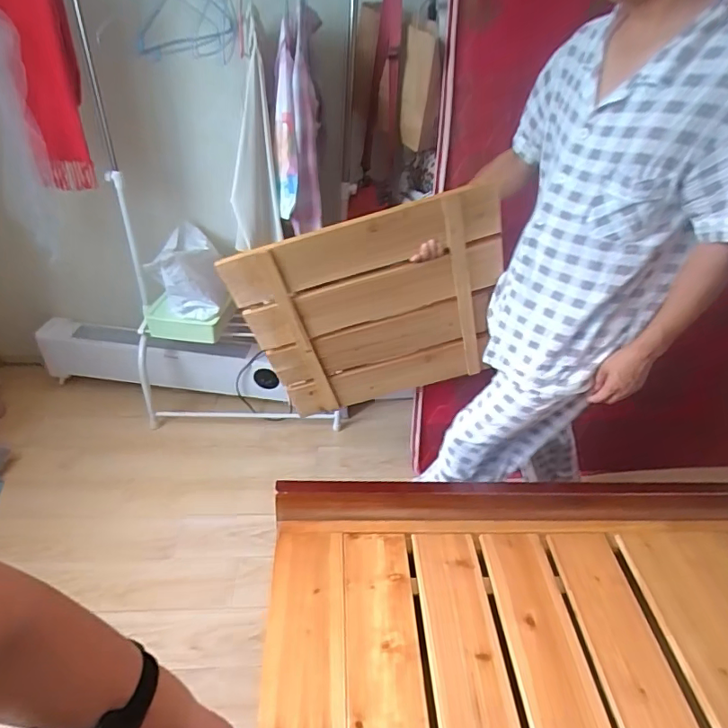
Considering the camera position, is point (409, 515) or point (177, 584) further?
point (177, 584)

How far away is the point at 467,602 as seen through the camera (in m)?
0.981

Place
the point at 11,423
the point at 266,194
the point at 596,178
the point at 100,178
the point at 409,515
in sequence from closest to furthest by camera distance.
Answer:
1. the point at 596,178
2. the point at 409,515
3. the point at 266,194
4. the point at 100,178
5. the point at 11,423

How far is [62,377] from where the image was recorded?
6.270ft

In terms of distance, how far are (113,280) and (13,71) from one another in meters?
0.599

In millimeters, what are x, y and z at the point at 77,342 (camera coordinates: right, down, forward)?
(-1048, -77, 1835)

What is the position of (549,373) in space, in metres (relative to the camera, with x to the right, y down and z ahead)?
(0.383, 0.019, 1.033)

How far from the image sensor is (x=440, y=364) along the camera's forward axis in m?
1.436

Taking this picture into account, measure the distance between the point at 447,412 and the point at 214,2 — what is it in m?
1.275

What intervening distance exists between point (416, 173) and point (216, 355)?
92.8cm

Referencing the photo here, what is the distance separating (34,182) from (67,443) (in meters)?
0.923

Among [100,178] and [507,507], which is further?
[100,178]

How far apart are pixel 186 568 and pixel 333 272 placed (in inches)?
37.65

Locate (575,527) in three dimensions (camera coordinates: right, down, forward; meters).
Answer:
(0.476, 0.367, 1.126)

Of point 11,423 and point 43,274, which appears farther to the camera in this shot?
point 11,423

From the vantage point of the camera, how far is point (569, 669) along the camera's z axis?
2.911ft

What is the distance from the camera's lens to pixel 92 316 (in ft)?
5.810

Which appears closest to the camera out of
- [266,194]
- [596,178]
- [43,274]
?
[596,178]

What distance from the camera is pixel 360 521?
1.100 metres

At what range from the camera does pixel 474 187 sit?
107.3cm

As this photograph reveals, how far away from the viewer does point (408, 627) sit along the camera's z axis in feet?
3.046

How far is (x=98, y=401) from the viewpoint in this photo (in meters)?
1.859

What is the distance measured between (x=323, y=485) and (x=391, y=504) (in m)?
0.156
